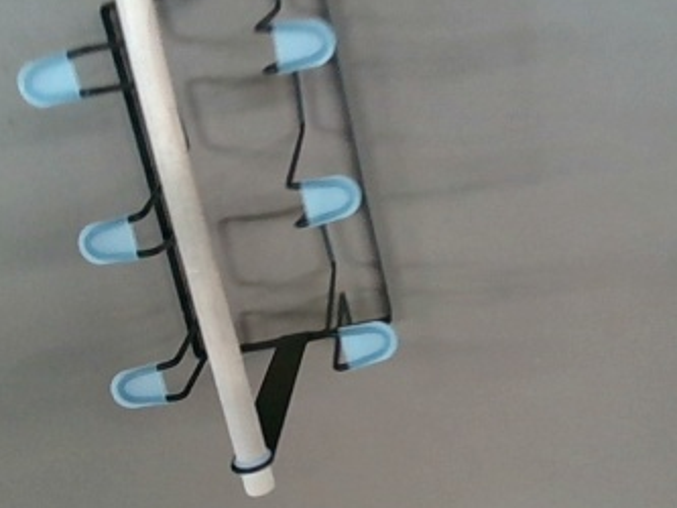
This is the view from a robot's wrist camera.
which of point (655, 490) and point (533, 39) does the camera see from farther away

point (655, 490)

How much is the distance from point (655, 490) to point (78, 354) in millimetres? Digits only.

406

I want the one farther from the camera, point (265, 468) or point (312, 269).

point (312, 269)

